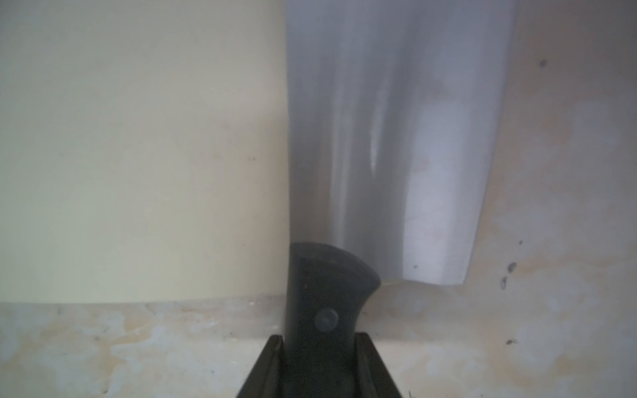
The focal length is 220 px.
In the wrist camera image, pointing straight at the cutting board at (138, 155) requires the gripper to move up.
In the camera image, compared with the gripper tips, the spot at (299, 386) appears lower.
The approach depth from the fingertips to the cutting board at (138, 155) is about 1.1cm.
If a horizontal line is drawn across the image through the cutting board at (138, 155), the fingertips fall below it.
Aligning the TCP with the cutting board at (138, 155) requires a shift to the left.
